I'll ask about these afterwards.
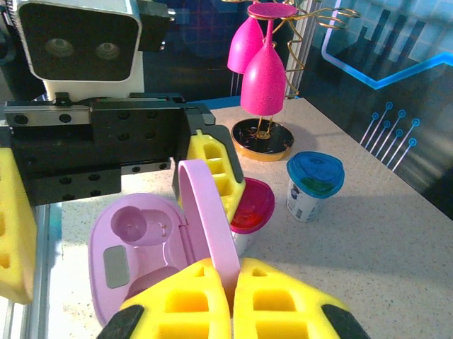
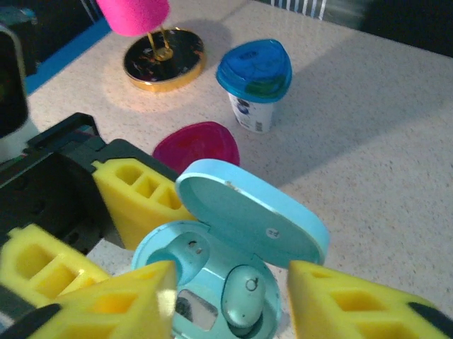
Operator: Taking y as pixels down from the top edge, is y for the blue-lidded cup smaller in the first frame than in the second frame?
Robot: no
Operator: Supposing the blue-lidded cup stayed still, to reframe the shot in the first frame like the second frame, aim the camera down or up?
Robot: down
